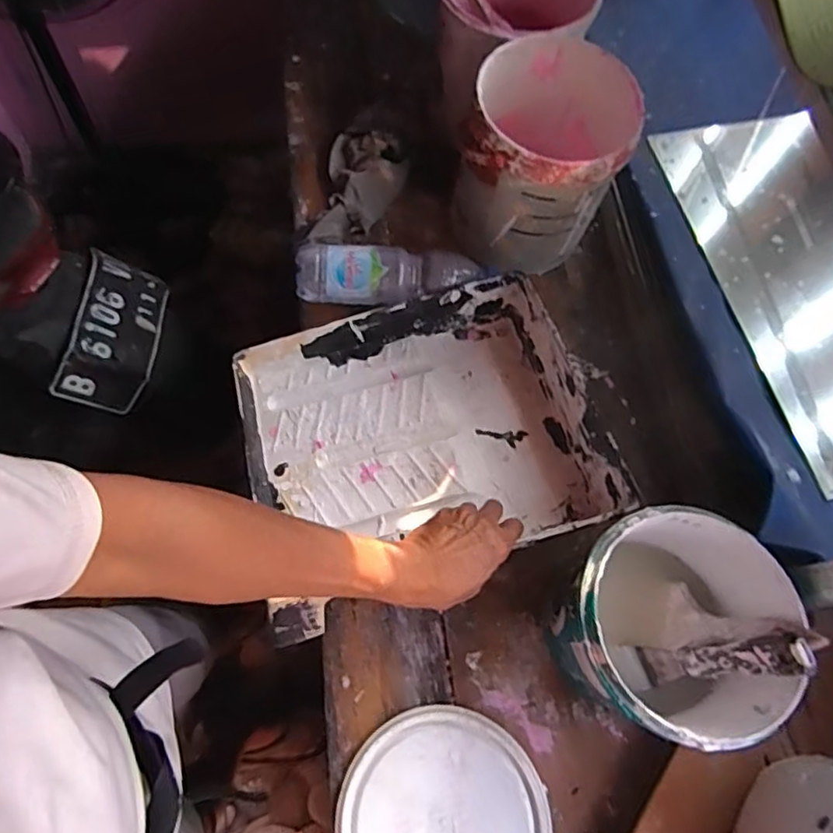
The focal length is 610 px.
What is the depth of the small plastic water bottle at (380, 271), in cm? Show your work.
Endpoints: (295, 263), (488, 274)
Actual size ≈ 22.7 cm
Size in the image = √((488 − 295)² + (274 − 263)²) = 193 px
Distance from the camera = focal length × actual size / size in the image = 610 × 22.7 / 193 = 71.7 cm
